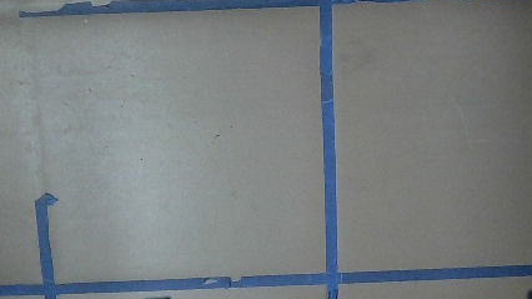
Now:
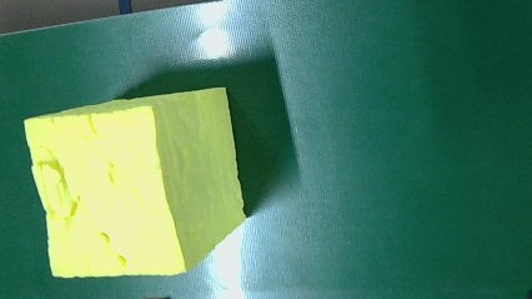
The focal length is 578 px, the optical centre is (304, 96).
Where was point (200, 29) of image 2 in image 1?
out of view
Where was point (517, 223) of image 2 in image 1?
out of view
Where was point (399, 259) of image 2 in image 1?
out of view
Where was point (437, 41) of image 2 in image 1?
out of view
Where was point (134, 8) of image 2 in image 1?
out of view
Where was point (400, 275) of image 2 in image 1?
out of view
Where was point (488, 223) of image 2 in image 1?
out of view
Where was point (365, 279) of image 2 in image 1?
out of view
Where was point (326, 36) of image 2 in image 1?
out of view
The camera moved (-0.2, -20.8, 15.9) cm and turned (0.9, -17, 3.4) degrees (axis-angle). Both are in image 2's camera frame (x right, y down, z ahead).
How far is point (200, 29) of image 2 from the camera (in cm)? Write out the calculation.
Match in image 1: out of view, so can't triangulate
Estimated depth ≈ 25.7 cm
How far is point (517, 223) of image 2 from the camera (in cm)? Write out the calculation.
Match in image 1: out of view, so can't triangulate
Estimated depth ≈ 22.9 cm
